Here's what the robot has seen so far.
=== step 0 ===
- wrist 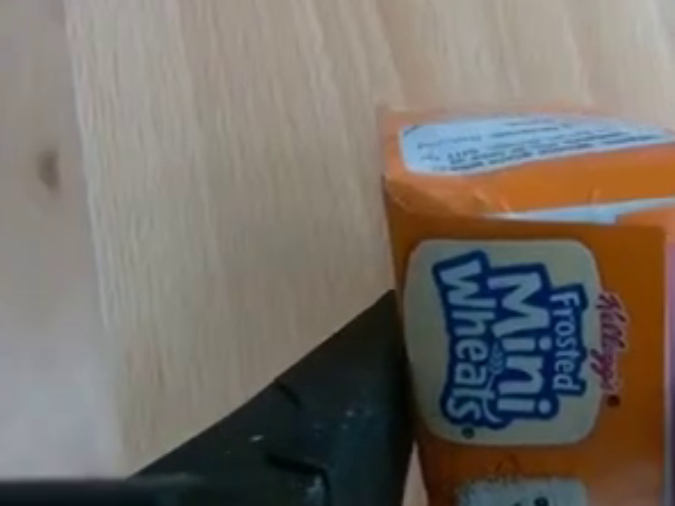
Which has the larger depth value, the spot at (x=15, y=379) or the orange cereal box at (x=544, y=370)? the spot at (x=15, y=379)
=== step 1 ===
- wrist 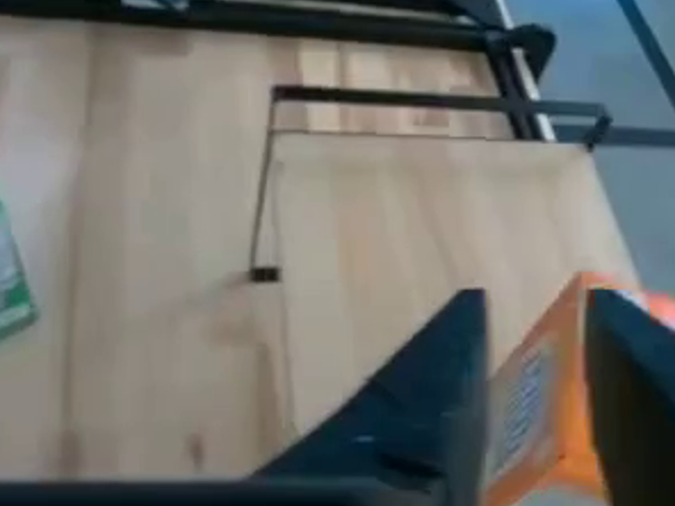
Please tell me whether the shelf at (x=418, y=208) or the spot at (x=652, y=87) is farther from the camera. the spot at (x=652, y=87)
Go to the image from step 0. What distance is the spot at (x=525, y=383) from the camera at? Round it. roughly 8 cm
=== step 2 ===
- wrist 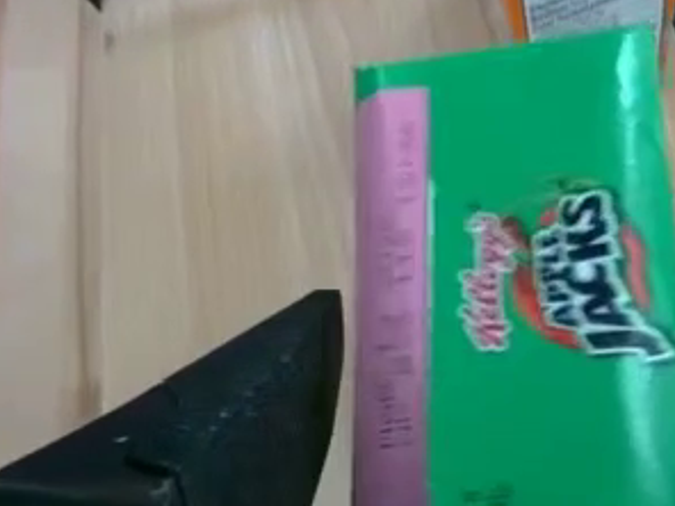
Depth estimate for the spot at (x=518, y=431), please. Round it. roughly 8 cm
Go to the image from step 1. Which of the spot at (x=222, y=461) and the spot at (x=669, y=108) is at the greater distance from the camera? the spot at (x=669, y=108)
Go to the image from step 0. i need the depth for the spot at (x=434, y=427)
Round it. roughly 8 cm
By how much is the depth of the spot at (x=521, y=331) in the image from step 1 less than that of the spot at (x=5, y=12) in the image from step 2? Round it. 17 cm
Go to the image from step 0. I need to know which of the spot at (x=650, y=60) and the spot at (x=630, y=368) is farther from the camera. the spot at (x=650, y=60)
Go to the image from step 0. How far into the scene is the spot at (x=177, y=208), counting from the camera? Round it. roughly 21 cm
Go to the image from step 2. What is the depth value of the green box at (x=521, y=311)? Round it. roughly 8 cm
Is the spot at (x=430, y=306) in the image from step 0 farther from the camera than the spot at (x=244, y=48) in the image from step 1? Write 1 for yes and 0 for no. 0
